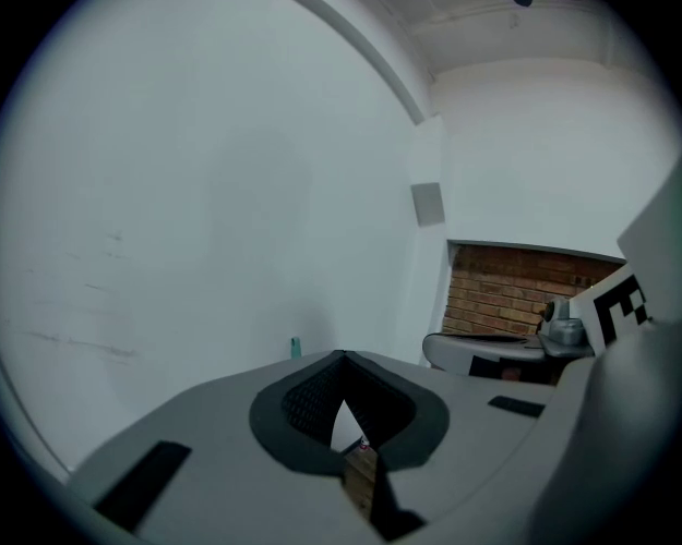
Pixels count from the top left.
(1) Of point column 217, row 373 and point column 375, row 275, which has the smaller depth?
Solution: point column 217, row 373
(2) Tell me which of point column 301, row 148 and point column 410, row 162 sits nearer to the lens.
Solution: point column 301, row 148
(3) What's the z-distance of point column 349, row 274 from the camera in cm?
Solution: around 50cm
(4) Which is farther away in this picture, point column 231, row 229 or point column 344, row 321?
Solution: point column 344, row 321
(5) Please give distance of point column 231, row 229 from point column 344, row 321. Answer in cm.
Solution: around 40cm
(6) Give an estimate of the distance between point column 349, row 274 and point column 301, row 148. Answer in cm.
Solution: around 36cm
